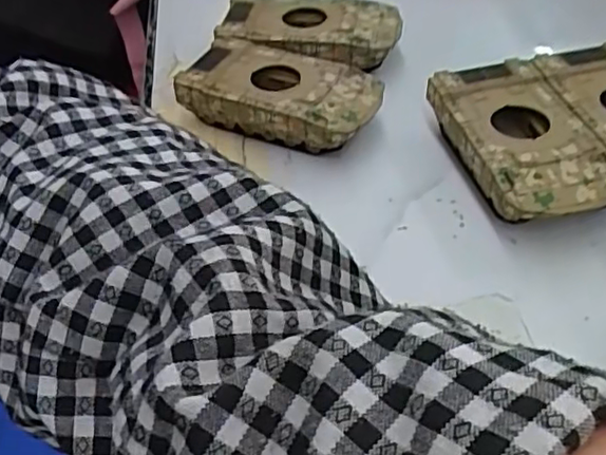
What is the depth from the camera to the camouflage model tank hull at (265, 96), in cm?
33.2
